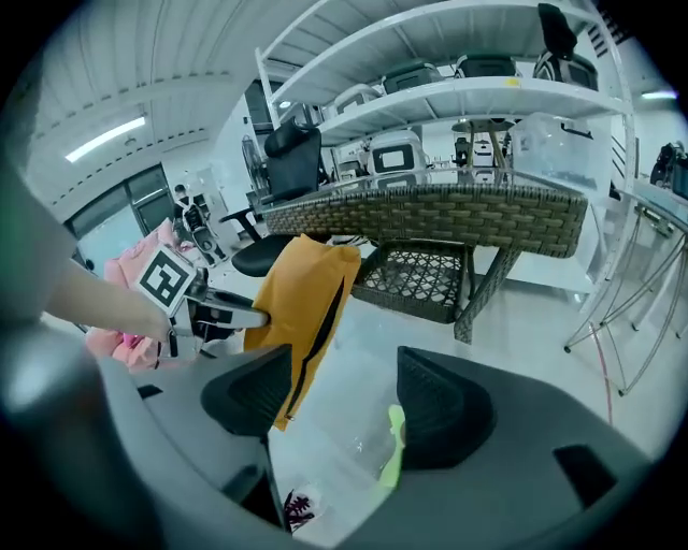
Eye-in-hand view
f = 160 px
Input: Estimate how far from the lens point (285, 273) is. Use mm.
Output: 233 millimetres
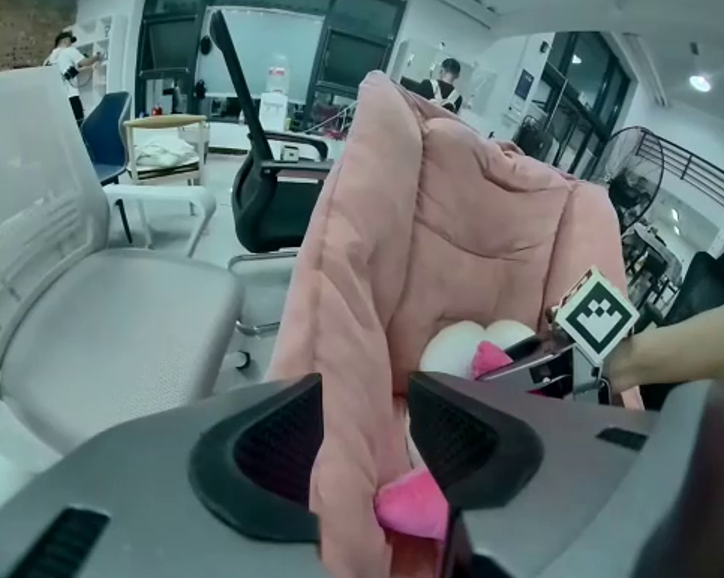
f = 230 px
Input: Estimate how far from the lens point (314, 166) is. Use mm.
Output: 485 millimetres
